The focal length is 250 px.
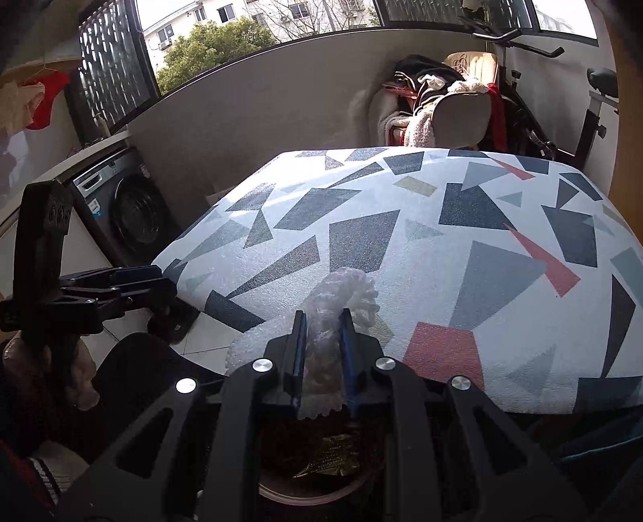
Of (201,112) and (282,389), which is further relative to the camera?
(201,112)

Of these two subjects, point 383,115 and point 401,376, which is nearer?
point 401,376

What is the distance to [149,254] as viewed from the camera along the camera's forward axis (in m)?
1.052

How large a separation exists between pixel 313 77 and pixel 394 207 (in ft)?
3.560

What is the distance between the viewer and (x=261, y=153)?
1.254 metres

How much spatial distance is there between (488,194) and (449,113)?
59.9 cm

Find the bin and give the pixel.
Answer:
[322,494]

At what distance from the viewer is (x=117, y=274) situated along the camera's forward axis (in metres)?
0.184

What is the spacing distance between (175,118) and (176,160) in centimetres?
25.3

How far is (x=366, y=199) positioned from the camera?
420 mm

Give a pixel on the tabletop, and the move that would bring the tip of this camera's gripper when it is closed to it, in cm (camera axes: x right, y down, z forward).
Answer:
[402, 241], offset (10.4, -5.7, 18.0)

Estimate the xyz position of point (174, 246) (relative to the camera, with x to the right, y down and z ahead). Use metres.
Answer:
(-0.334, -0.026, 0.492)

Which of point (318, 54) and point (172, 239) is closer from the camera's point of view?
point (318, 54)

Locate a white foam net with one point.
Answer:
[342,297]

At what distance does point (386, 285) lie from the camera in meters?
0.262

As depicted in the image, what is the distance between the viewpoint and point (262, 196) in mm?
551

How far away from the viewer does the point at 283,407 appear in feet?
0.214

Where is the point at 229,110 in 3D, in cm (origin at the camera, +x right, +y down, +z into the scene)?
(-48.9, -77.8, 107.7)

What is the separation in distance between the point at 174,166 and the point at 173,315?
0.846 m

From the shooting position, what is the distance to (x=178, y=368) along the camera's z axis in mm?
327
